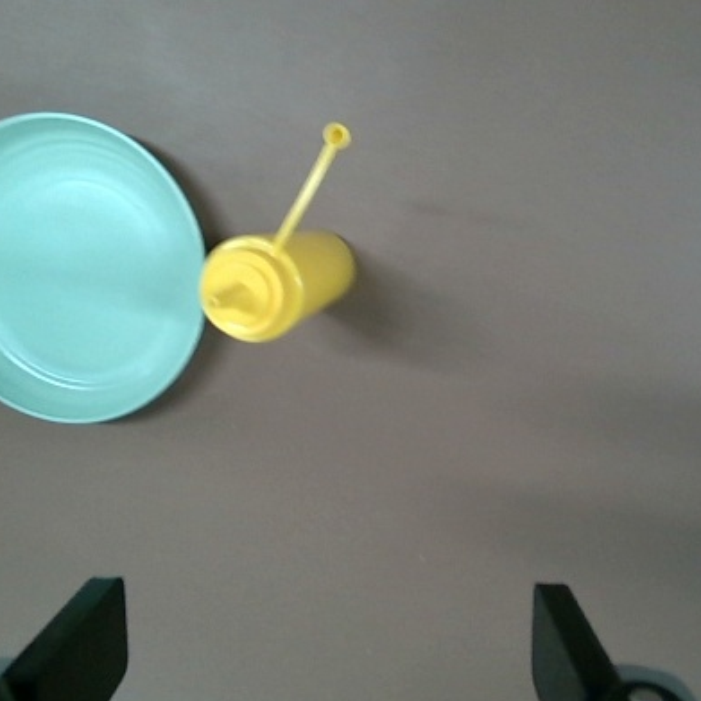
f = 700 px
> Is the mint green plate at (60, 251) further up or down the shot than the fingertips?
up
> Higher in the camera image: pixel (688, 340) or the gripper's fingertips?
pixel (688, 340)
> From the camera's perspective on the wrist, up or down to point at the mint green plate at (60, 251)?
up
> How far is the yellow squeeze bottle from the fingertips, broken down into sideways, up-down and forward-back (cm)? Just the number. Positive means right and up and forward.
-3.9, 7.1, 14.8
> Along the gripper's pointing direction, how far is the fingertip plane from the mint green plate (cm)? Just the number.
31.2
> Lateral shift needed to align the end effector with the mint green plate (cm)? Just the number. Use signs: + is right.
-20.1
